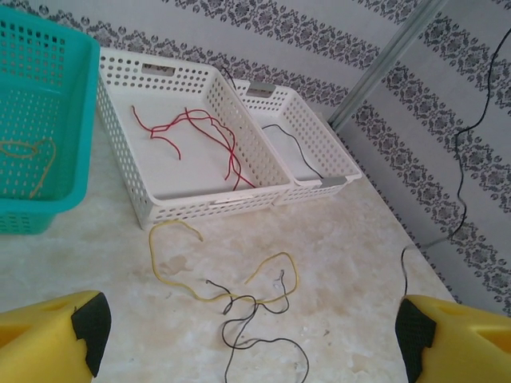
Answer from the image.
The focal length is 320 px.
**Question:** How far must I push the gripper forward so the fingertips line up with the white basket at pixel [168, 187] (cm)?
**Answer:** 38.9

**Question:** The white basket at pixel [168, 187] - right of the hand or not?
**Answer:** no

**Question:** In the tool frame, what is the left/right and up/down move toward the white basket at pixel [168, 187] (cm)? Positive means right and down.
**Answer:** (-13.6, 14.1)

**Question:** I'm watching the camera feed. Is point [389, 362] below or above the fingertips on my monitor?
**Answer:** below

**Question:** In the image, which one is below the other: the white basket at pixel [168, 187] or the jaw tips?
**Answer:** the jaw tips

